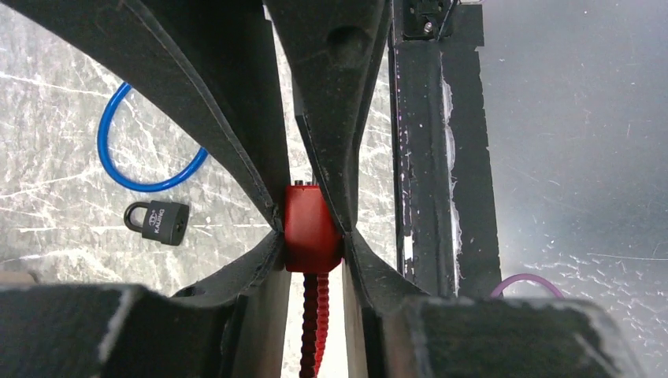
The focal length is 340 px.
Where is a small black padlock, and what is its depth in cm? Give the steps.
Pixel: (165, 218)
Edge pixels: (151, 239), (159, 201)
Span in the image = √((159 − 151)² + (239 − 201)²) = 39 px
Physical span ≈ 5.2 cm
Distance from the camera = focal length × physical span / span in the image = 340 × 5.2 / 39 = 45.3 cm
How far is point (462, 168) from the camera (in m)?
0.45
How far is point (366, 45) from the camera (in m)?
0.06
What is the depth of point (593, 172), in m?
0.43
